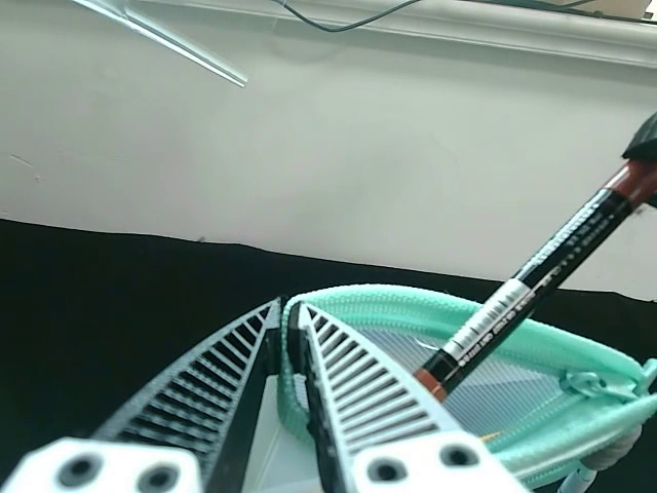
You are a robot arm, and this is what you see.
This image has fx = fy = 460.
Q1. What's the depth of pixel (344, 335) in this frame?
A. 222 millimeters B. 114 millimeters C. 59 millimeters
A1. B

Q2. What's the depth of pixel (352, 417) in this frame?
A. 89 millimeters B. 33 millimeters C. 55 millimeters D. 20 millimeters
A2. A

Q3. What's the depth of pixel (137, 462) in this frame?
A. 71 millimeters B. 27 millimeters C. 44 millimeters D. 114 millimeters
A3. A

